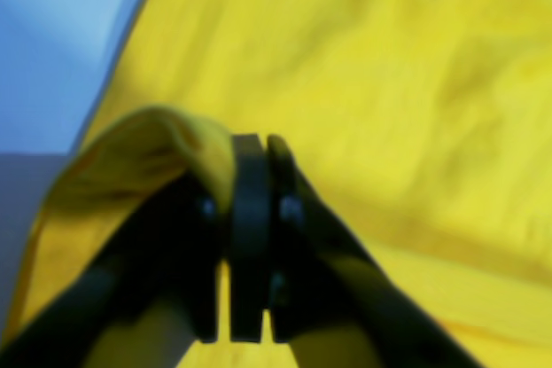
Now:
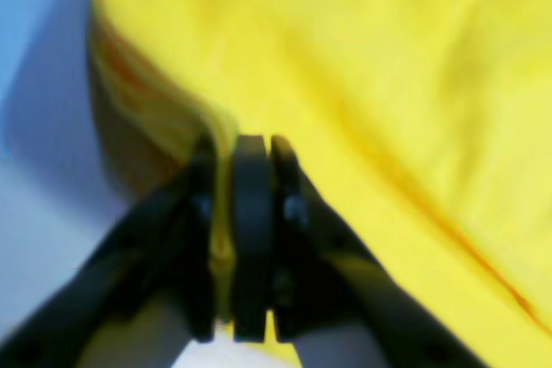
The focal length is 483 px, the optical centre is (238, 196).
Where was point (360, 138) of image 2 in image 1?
[382, 162]
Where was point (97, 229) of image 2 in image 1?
hidden
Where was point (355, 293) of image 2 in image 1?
on the gripper
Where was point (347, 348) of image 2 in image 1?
on the gripper
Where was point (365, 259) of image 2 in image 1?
on the gripper
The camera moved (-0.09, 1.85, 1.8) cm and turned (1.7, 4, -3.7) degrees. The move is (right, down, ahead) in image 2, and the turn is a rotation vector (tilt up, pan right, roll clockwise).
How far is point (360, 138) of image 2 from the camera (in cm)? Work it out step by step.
In image 1: (382, 162)
Lens distortion: small
Corrected for the turn = (382, 162) rotated by (-1.7, -4, 3.7) degrees = (347, 185)
Parallax in y = 185 − 138 = 47 px
Pixels from centre = 185 − 196 = -11 px
Depth = (focal length × move down − pixels from centre × move ahead) ÷ parallax = (483 × 1.85 − (-11) × 1.8) ÷ 47 = (893.55 − (-19.8)) ÷ 47 = 913.35 ÷ 47 = 19.4 cm
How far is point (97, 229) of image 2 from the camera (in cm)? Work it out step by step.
In image 1: hidden, so can't triangulate
Estimated depth ≈ 14.8 cm
